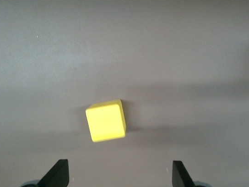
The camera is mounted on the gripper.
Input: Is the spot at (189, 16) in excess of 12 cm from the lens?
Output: yes
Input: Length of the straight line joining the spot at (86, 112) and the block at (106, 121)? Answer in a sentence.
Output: The distance from the spot at (86, 112) to the block at (106, 121) is 3.0 cm.
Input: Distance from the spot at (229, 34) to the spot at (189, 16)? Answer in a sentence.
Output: Measured point to point, the spot at (189, 16) and the spot at (229, 34) are 7.3 cm apart.
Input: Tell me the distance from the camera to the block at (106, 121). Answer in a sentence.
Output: Relative to the camera, the block at (106, 121) sits at a depth of 25.5 cm.
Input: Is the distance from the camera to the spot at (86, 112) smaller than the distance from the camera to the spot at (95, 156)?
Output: yes
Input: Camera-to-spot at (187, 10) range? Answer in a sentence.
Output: The camera sees the spot at (187, 10) at a depth of 28.0 cm.
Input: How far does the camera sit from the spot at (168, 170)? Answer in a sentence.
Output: Seen from the camera, the spot at (168, 170) lies at a depth of 31.5 cm.
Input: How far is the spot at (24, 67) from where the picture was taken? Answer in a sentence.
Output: The scene depth at the spot at (24, 67) is 30.2 cm.
